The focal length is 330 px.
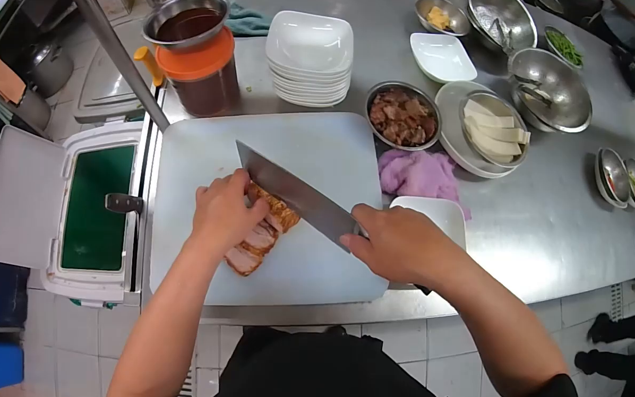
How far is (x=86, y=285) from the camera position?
2.106 ft

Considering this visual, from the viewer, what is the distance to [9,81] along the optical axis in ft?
3.455

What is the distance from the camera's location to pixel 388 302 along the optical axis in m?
0.524

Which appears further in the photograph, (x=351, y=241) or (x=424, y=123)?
(x=424, y=123)

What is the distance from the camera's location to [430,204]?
53.8 centimetres

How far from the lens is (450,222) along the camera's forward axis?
1.773 feet

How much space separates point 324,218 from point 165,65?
15.37 inches

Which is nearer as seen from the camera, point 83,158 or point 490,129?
point 490,129

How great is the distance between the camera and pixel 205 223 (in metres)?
0.406

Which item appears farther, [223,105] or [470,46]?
[470,46]

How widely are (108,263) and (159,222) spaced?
0.544 m

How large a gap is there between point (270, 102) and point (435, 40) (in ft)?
1.421

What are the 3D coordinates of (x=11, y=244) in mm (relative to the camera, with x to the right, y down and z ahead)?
(-802, 105, 573)

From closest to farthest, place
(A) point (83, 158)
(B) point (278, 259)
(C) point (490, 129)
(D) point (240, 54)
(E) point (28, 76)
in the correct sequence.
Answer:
(B) point (278, 259) < (C) point (490, 129) < (D) point (240, 54) < (A) point (83, 158) < (E) point (28, 76)

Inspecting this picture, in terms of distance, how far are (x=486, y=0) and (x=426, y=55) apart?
1.073 ft

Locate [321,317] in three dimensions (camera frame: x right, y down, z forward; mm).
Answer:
(10, 192, 505)

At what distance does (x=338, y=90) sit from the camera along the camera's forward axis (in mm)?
580

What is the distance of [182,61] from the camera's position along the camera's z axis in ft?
1.665

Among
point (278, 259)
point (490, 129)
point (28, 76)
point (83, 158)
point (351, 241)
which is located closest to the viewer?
point (351, 241)

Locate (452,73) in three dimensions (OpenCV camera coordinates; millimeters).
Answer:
(326, -297, 686)

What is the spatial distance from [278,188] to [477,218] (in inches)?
15.90

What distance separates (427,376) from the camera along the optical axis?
1.296 meters

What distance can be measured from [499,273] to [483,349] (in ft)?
1.090
